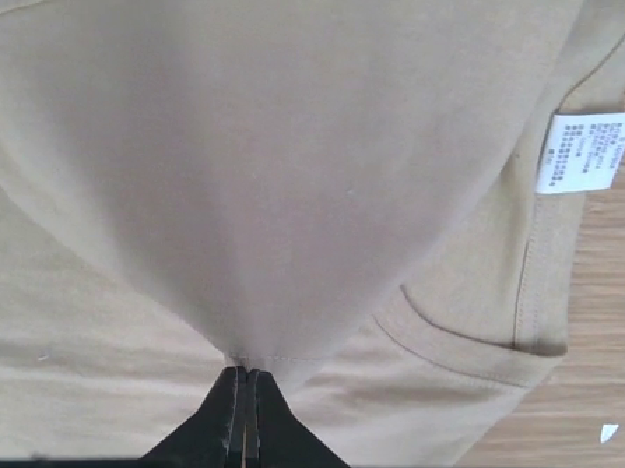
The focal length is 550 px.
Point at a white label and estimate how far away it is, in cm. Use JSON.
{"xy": [585, 145], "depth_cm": 20.9}
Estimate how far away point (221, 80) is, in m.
0.177
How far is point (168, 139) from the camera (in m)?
0.188
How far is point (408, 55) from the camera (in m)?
0.172
